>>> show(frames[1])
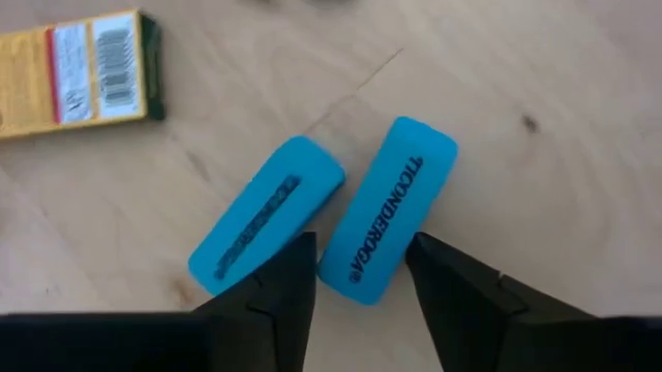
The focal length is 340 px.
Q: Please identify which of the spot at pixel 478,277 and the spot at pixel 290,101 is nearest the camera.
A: the spot at pixel 478,277
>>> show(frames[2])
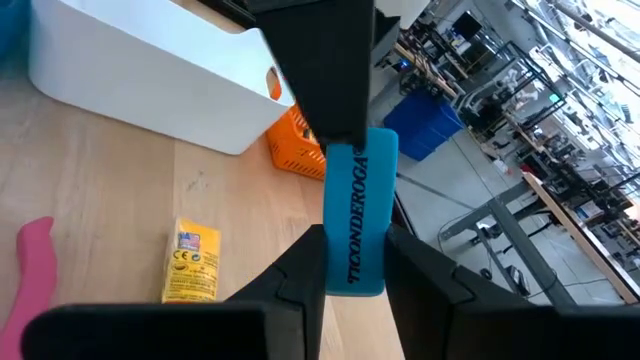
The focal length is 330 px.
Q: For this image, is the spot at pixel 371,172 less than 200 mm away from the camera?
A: yes
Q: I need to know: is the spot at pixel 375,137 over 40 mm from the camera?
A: yes
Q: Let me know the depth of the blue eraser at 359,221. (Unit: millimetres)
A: approx. 96 mm
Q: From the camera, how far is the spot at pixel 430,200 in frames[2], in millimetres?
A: approx. 3059 mm
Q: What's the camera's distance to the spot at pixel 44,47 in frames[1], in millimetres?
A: approx. 92 mm
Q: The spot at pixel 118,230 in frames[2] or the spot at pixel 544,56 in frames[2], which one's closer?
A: the spot at pixel 118,230 in frames[2]
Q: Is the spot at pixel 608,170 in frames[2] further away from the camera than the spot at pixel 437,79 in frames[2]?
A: yes
